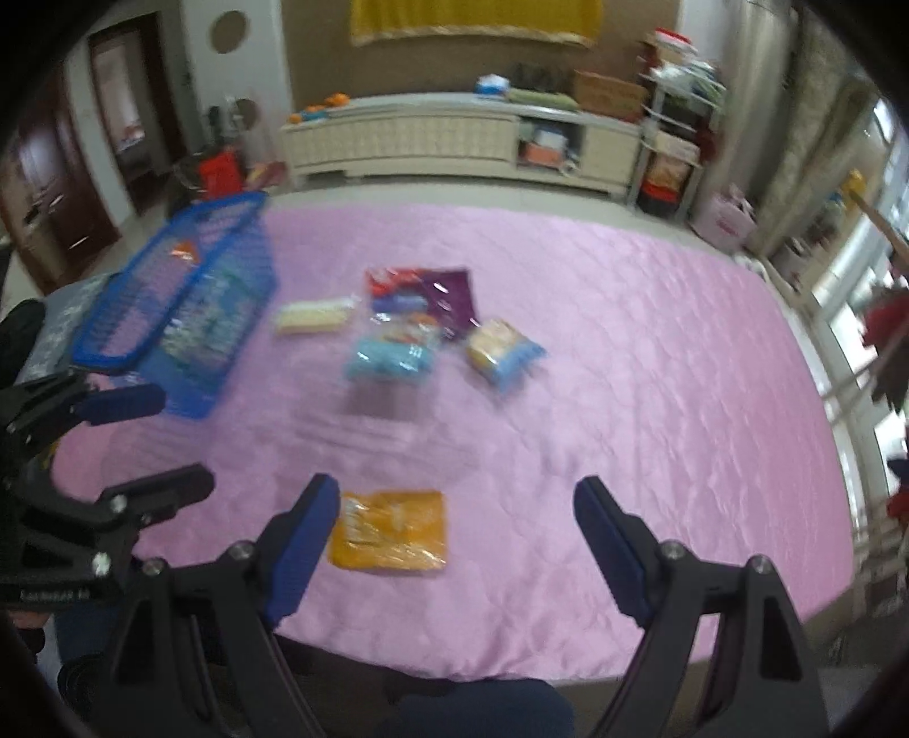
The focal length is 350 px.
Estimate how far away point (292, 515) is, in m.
0.085
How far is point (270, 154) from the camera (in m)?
1.535
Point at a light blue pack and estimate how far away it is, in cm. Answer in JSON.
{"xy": [392, 355], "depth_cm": 28.5}
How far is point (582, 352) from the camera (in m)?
0.331
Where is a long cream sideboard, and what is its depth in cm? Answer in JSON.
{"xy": [455, 137], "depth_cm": 125.4}
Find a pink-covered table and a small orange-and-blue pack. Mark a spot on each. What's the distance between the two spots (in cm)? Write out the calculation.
Pink-covered table: at (625, 352), depth ≈ 33.2 cm
Small orange-and-blue pack: at (503, 349), depth ≈ 30.1 cm
Difference across the image ≈ 13.6 cm
Depth difference = 33.2 - 30.1 = 3.1 cm
Distance = sqrt(difference across the image^2 + depth difference^2) = sqrt(13.6^2 + 3.1^2) = 13.9 cm
